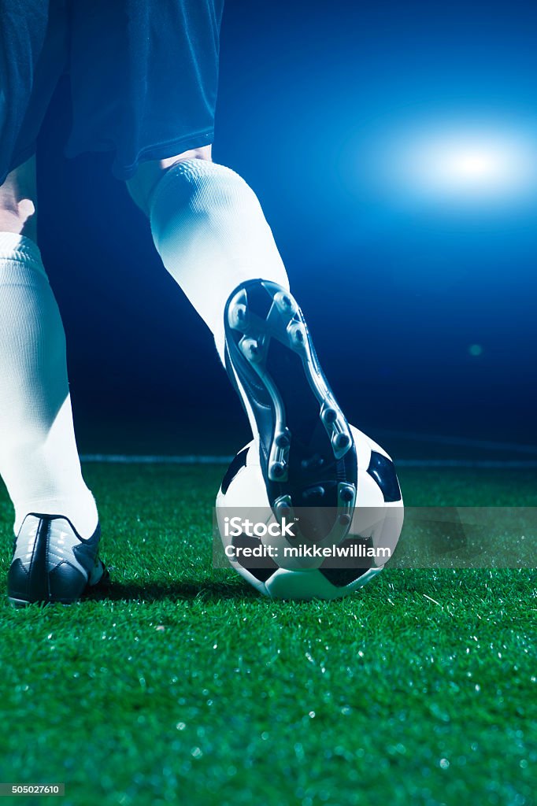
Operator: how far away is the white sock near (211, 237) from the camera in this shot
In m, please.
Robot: Close to 1.202 m.
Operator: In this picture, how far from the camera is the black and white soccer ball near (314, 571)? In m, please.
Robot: 1.166 m.
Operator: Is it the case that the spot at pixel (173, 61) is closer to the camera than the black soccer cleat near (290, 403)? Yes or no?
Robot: no
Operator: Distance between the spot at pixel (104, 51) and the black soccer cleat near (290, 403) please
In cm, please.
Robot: About 53.5 cm, straight-line.
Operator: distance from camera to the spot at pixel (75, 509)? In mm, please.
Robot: Somewhere near 1220 mm.
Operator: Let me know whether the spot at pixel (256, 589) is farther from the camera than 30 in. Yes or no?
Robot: yes
